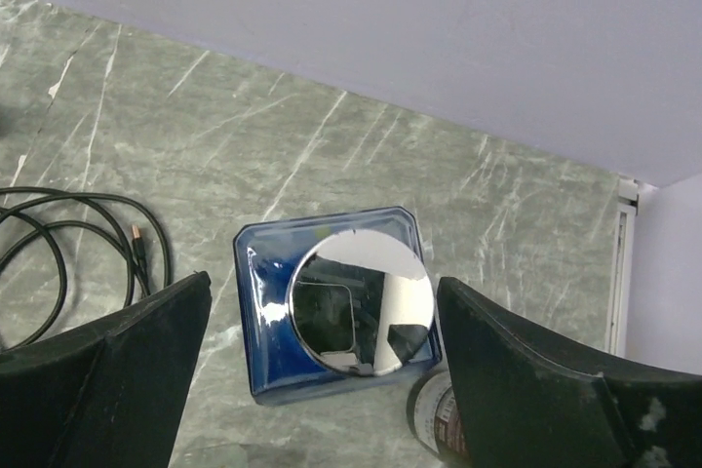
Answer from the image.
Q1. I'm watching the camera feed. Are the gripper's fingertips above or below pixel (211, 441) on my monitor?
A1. above

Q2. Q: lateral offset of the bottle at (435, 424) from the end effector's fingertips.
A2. right 8 cm

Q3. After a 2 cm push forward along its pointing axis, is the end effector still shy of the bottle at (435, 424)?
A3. no

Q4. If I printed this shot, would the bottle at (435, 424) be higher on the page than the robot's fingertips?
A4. no

